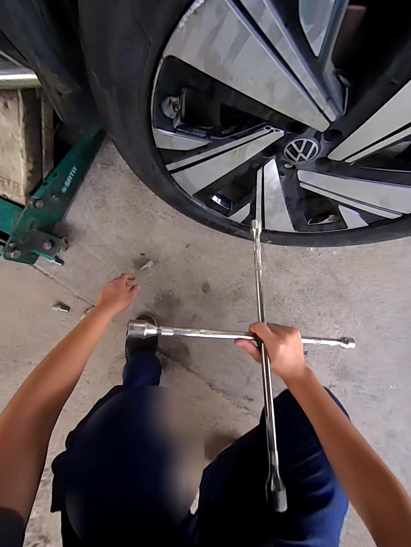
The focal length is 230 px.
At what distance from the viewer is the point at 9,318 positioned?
74.9cm

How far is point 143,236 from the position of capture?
80.3cm

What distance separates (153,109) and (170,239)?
458 mm

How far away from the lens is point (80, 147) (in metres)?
0.738

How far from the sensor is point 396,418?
0.775 meters

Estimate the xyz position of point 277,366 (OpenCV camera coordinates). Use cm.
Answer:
(13.2, 17.0, 41.5)

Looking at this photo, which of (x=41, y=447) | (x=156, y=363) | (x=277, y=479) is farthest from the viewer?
(x=156, y=363)

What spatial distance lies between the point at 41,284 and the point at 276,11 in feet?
2.888

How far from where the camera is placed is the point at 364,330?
795 mm

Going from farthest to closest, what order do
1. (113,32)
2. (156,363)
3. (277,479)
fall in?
(156,363)
(277,479)
(113,32)

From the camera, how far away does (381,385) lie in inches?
30.94

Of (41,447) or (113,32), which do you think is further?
(41,447)

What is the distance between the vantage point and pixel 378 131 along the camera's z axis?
0.337 meters

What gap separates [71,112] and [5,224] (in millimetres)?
392

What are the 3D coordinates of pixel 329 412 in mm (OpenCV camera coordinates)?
(210, 235, 386)

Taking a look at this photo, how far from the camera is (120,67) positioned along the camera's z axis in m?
0.296

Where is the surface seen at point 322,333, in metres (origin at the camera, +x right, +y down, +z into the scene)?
(0.403, 0.208, 0.785)

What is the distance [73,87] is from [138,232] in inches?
16.91

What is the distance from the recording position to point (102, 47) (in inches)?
11.12

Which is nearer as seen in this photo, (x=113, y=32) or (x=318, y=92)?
(x=113, y=32)

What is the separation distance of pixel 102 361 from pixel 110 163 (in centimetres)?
70.0

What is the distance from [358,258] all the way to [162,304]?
2.343ft

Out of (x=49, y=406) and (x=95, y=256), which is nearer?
(x=49, y=406)
